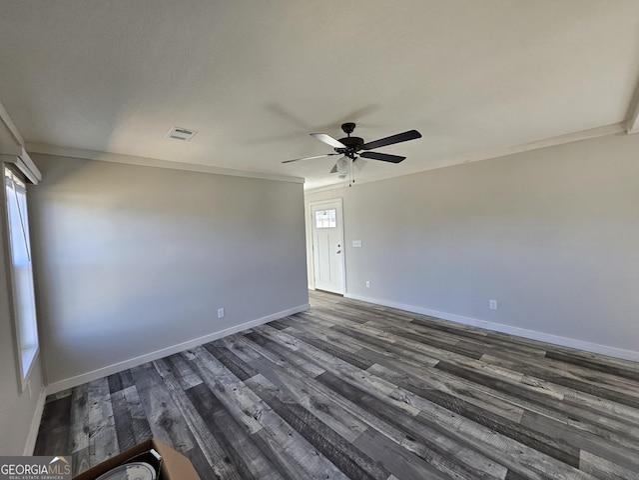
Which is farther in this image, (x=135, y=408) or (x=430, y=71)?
(x=135, y=408)

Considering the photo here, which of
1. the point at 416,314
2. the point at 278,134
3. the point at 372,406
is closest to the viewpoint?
the point at 372,406

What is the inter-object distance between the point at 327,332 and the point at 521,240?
2772mm

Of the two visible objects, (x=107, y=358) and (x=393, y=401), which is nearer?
(x=393, y=401)

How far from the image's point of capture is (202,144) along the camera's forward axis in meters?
2.79

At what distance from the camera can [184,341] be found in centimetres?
339

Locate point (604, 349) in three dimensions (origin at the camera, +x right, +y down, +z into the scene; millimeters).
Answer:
(3063, 1175, 2850)

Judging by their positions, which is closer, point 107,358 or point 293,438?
point 293,438

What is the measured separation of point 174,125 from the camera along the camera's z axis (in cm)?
229

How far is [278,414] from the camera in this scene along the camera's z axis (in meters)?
2.14

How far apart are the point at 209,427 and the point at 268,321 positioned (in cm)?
222

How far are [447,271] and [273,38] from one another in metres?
3.75

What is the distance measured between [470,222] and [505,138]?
45.9 inches

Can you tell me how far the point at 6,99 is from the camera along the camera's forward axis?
5.57ft

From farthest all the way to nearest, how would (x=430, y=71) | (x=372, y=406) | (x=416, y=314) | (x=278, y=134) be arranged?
(x=416, y=314)
(x=278, y=134)
(x=372, y=406)
(x=430, y=71)

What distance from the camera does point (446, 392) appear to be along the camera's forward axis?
92.2 inches

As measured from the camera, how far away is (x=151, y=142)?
2.64 meters

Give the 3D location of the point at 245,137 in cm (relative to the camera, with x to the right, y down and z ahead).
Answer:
(-74, -102, 263)

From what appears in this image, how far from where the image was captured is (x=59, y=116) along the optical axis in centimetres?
200

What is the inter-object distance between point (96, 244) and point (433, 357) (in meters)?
3.84

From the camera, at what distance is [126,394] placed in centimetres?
249

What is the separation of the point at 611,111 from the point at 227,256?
438 centimetres

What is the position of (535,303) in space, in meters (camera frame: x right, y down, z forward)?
(2.65, 0.78, 3.25)
